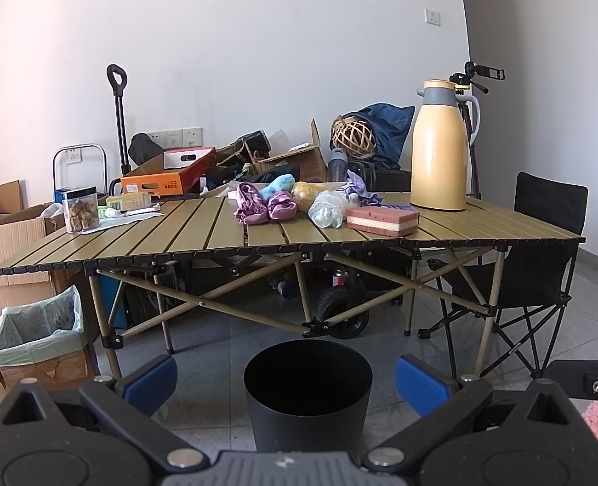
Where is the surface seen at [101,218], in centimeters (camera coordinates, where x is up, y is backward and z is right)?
(7.3, -77.7, -50.4)

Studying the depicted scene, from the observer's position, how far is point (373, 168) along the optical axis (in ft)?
3.453

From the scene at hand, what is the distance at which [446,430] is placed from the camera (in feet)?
0.214

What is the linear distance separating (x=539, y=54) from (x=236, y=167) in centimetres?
268.1

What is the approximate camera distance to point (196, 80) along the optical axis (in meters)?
1.397

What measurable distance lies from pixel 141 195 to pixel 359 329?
2.687 ft

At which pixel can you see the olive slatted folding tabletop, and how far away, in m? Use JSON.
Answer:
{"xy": [207, 228], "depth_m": 0.613}

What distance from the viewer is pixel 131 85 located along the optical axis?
134.5cm

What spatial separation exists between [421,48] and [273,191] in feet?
4.764

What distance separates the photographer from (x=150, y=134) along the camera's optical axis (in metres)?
1.419

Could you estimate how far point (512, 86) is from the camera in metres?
2.307

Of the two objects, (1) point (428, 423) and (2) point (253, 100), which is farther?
(2) point (253, 100)

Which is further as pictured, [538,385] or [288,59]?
[288,59]

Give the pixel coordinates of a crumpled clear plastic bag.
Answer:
[326,210]

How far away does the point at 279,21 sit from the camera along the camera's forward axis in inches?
54.41

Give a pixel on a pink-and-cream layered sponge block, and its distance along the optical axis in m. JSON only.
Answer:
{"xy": [382, 221], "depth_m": 0.527}

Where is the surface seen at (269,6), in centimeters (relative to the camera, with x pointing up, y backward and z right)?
(113.2, -135.2, -12.9)

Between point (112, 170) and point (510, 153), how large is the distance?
2.949 meters

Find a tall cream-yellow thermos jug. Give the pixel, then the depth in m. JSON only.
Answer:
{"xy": [439, 150], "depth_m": 0.731}

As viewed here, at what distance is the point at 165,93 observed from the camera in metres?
1.386

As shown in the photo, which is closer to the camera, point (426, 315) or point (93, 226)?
point (93, 226)
